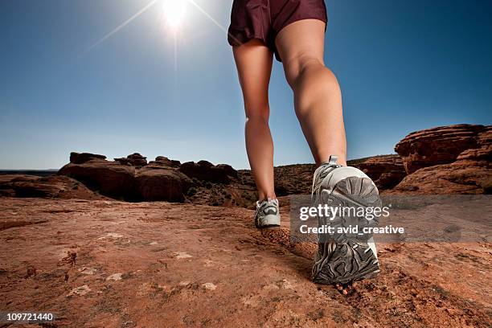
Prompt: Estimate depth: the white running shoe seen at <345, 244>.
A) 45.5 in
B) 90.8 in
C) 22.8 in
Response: C) 22.8 in

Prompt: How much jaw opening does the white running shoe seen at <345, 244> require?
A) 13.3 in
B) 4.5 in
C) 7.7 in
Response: B) 4.5 in

